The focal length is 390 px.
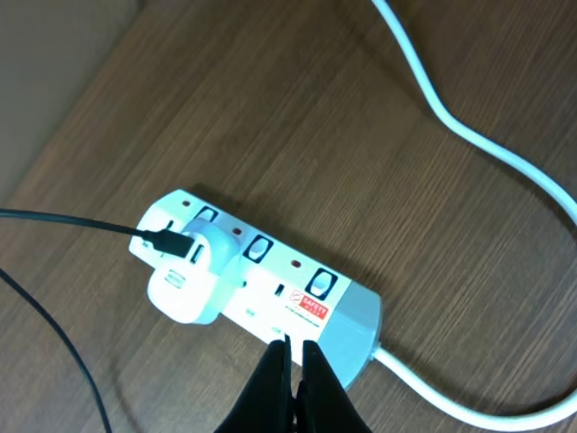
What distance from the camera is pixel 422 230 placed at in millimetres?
273

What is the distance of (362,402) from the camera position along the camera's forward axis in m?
0.255

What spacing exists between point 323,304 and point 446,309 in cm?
8.1

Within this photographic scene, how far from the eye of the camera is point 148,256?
0.309m

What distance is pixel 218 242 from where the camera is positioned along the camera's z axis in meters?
0.257

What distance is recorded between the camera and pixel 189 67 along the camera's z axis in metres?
0.386

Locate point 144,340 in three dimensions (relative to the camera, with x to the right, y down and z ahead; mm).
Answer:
(-117, 101, 318)

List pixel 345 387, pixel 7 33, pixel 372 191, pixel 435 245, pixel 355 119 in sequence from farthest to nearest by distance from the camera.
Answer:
pixel 7 33
pixel 355 119
pixel 372 191
pixel 435 245
pixel 345 387

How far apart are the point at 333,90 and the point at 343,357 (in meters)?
0.211

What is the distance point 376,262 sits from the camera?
27.7 centimetres

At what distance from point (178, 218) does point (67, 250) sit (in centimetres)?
14.0

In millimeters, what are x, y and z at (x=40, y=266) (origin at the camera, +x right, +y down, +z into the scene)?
(-239, 48, 376)

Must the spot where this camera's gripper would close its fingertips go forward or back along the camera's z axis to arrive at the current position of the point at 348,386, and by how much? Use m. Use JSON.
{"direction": "forward", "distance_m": 0.153}

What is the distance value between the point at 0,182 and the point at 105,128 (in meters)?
0.124

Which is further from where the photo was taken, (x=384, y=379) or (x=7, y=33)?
(x=7, y=33)

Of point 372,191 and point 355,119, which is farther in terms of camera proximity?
point 355,119

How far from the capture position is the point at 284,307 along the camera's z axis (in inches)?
10.33

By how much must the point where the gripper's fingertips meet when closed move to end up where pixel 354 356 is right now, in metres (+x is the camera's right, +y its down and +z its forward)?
(0.040, 0.053, 0.148)

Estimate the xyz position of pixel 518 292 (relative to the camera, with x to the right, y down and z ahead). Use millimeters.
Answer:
(146, 49, 244)

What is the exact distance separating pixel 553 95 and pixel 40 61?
44.8 cm

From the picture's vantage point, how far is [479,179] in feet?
0.886

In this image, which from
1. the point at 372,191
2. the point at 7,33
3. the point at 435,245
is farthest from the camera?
the point at 7,33

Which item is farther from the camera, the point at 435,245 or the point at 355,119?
the point at 355,119

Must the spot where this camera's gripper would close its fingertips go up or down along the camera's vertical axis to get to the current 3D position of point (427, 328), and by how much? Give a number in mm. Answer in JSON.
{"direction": "down", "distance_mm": 39}

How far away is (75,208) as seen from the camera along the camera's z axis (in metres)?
0.382

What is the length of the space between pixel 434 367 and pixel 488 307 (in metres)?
0.052

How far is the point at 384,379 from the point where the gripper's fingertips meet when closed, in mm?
186
